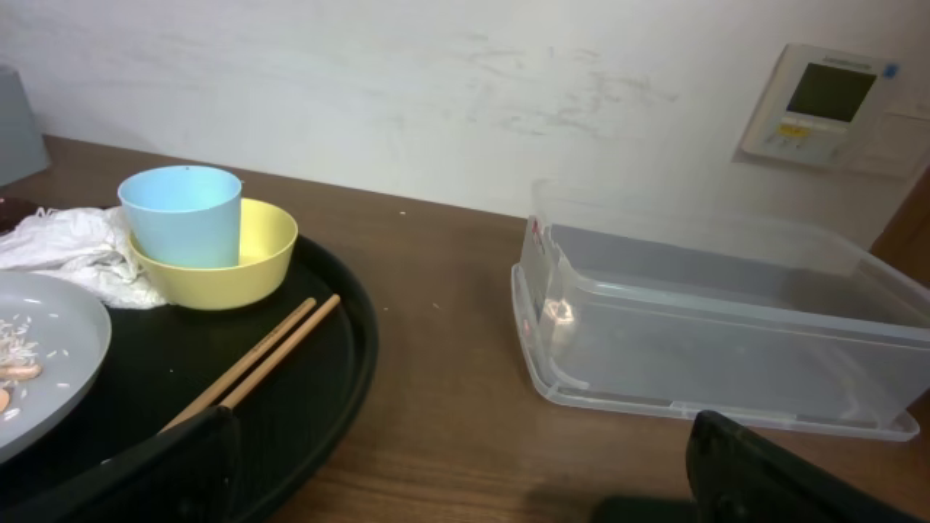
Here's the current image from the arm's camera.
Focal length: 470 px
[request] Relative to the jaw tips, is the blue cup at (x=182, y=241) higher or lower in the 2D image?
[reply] Higher.
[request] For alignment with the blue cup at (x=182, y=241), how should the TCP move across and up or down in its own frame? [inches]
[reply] Left by 7.6 inches, down by 2.0 inches.
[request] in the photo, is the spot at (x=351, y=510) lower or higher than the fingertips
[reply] Lower.
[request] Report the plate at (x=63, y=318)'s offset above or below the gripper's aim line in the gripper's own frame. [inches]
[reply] Down by 3.8 inches.
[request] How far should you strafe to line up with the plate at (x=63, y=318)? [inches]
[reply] Left by 10.7 inches.
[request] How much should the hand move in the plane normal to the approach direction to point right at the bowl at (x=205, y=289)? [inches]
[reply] Left by 7.3 inches, down by 3.5 inches.
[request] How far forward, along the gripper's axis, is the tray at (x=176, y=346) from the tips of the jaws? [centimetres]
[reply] Around 19.6 centimetres.
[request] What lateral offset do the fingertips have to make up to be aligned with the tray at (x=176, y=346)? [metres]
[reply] Left by 0.197 metres.
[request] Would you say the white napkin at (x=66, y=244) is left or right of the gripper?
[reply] Left.
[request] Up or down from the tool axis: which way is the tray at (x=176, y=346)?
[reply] Down.
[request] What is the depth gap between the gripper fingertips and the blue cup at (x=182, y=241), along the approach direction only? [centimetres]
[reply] Around 22.5 centimetres.
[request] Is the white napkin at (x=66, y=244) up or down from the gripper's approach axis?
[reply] Down.
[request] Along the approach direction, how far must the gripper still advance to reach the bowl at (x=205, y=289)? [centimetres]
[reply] Around 22.5 centimetres.
